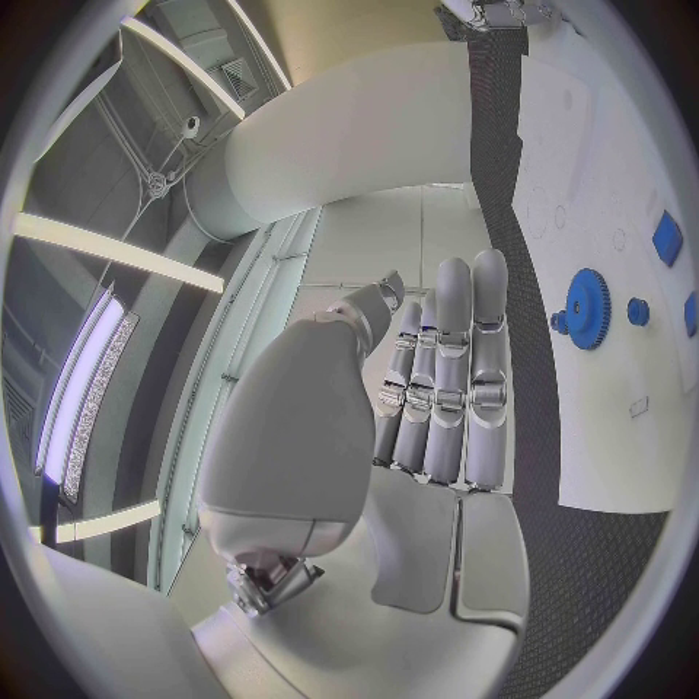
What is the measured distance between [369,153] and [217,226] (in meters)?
1.462

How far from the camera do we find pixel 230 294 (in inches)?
61.15

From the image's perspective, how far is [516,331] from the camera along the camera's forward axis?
0.291m

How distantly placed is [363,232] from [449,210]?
0.706 m

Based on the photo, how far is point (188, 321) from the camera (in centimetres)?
138.0

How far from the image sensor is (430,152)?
34.72 inches

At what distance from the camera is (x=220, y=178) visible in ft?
3.693

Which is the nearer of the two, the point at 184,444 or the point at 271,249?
the point at 184,444

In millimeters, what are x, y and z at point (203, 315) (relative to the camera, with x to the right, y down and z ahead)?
(-1280, -246, 1415)

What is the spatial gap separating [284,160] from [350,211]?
710 millimetres

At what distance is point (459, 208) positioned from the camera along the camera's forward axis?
1.292 metres

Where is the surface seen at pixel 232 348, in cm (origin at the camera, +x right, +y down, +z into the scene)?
(-106.3, -1.7, 157.3)

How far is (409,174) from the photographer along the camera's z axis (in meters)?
1.047

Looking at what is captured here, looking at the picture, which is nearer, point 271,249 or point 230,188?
point 230,188

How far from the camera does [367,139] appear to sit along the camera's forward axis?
2.973 ft

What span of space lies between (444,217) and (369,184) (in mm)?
609

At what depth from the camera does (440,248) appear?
120.2cm

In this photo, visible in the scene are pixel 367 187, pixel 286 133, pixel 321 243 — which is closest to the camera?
pixel 286 133

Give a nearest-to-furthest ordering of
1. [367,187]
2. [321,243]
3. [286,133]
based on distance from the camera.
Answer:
[286,133]
[367,187]
[321,243]

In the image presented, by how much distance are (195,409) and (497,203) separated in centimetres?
187.0

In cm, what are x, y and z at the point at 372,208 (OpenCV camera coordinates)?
(16.7, -98.5, 155.5)

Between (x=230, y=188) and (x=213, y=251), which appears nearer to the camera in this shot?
(x=230, y=188)

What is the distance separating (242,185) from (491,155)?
1.623 metres
